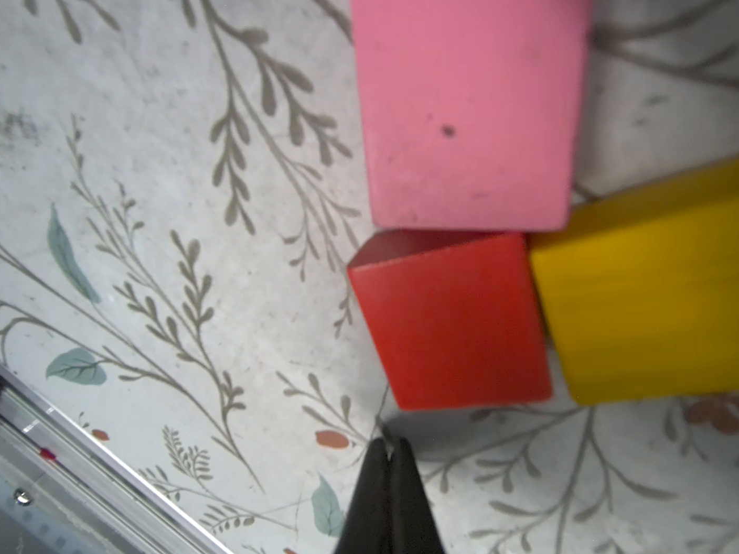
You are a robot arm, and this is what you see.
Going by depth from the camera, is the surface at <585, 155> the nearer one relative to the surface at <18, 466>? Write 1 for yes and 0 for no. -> 1
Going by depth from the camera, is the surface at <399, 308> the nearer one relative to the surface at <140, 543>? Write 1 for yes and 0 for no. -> 1
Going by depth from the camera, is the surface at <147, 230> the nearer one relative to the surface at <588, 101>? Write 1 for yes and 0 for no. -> 0
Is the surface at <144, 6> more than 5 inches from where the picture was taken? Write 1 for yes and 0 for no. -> 0
